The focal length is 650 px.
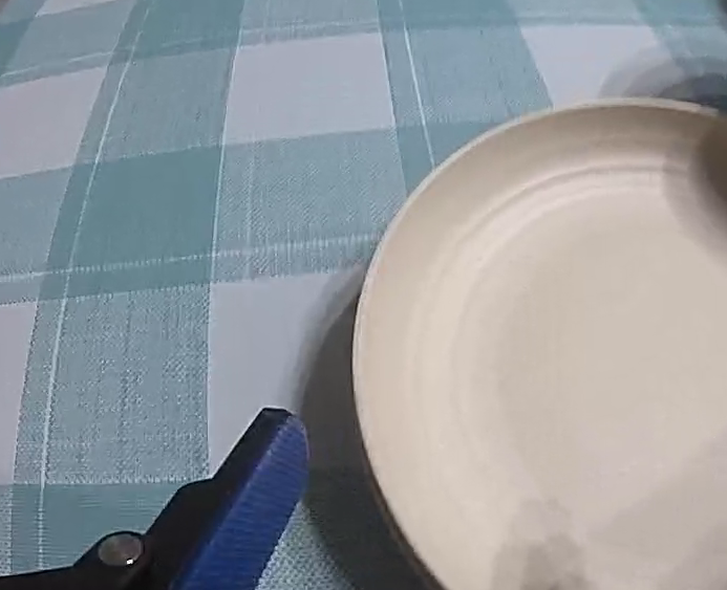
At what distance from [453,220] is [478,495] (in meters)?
0.100

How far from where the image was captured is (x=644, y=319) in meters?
0.228

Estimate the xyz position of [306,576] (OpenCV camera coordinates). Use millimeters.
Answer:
(-22, 91, 196)

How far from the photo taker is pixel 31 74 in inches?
14.47

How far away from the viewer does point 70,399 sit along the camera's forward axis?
9.37 inches

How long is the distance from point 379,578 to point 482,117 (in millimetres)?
228

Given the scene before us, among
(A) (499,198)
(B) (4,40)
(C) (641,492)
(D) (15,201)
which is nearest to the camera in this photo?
(C) (641,492)

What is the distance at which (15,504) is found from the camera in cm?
21.3

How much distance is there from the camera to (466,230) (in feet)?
0.781

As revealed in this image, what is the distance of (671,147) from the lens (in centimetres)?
25.0

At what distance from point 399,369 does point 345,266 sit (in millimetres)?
69

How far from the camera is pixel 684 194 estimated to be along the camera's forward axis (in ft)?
0.823

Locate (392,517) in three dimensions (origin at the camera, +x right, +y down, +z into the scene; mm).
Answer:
(6, 61, 169)

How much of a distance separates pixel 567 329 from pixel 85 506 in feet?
0.629

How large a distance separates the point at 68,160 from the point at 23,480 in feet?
0.563

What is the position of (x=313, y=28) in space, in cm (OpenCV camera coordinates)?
(-3.6, -16.0, 37.1)

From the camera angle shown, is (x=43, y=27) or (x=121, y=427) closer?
(x=121, y=427)

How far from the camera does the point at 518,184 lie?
0.809 ft

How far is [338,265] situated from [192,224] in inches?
2.88

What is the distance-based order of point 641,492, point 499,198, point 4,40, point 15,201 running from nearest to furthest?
point 641,492
point 499,198
point 15,201
point 4,40

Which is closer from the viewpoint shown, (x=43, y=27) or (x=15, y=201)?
(x=15, y=201)

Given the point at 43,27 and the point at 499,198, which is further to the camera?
the point at 43,27

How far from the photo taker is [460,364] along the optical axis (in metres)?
0.222
